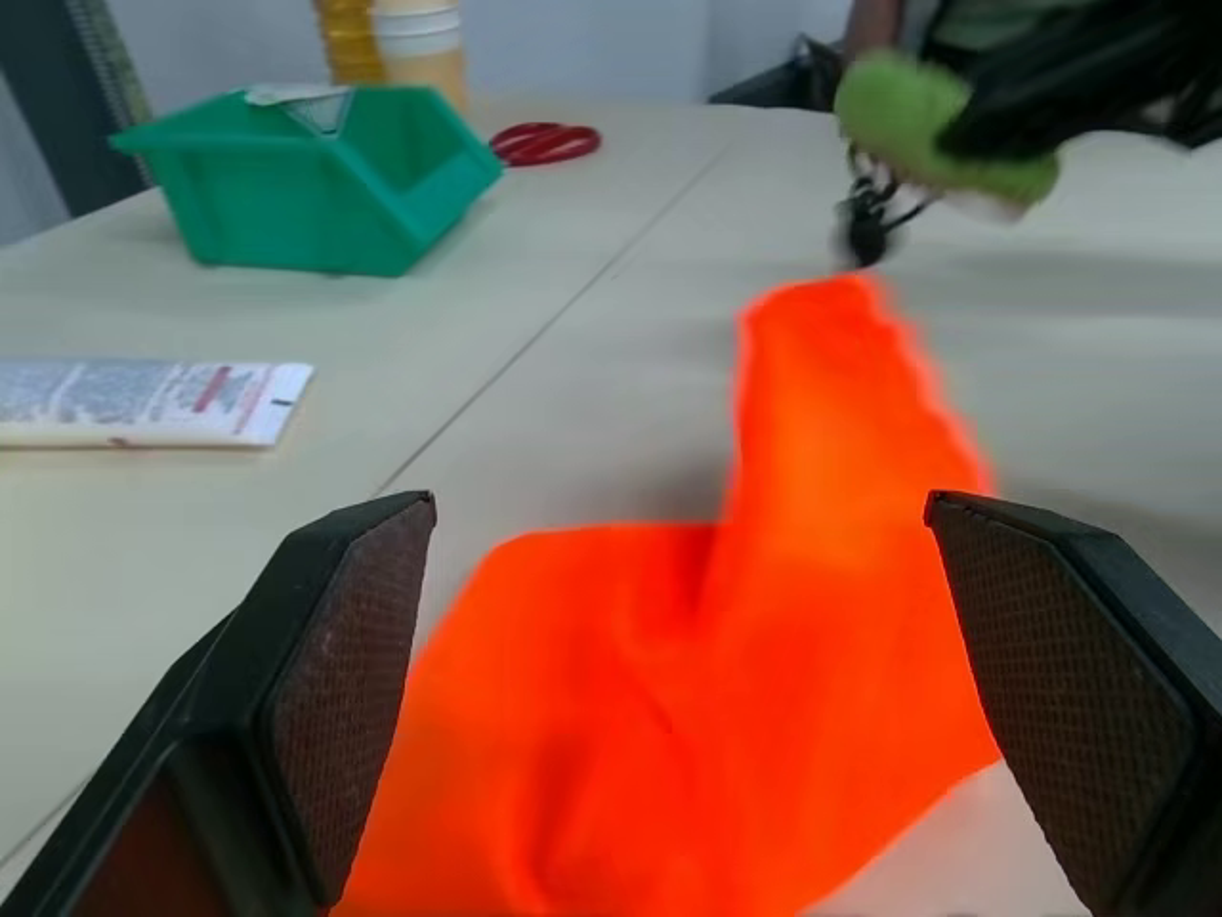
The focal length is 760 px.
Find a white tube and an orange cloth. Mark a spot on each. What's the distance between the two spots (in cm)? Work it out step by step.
White tube: at (58, 402), depth ≈ 30.3 cm
Orange cloth: at (663, 721), depth ≈ 17.2 cm
Gap across the image ≈ 25.1 cm
Depth gap = 30.3 − 17.2 = 13.1 cm
Straight-line distance = √(gap across the image² + depth gap²) = √(25.1² + 13.1²) = 28.3 cm
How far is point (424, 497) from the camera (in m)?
0.097
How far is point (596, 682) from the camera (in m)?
0.181
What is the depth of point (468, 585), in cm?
21.2
